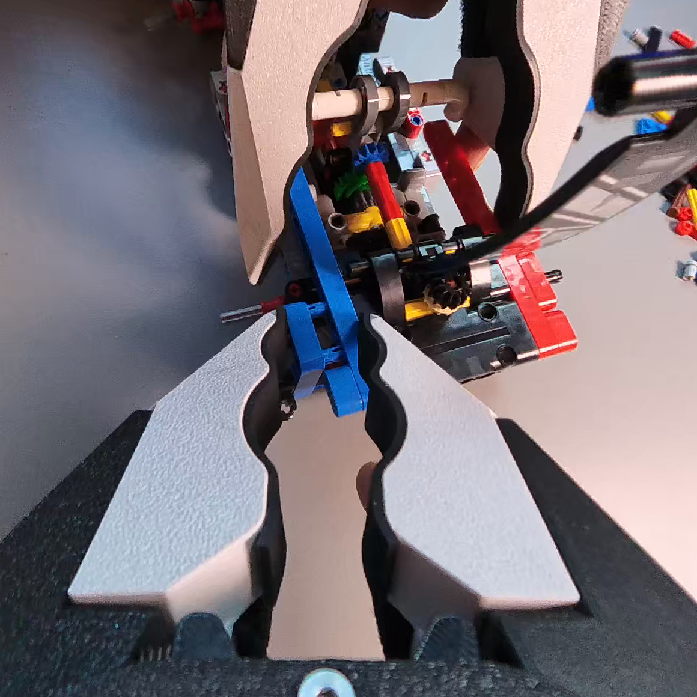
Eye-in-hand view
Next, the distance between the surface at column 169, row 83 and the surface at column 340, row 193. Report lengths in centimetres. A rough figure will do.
11 centimetres
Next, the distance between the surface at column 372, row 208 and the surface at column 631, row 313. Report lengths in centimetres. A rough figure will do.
14 centimetres
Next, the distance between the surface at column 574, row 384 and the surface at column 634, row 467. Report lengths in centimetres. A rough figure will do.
4 centimetres
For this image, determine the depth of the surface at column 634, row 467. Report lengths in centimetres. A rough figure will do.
21 centimetres
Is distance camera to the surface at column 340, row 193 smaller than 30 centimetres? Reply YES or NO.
YES
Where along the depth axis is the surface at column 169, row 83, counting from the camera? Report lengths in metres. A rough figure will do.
0.23 metres
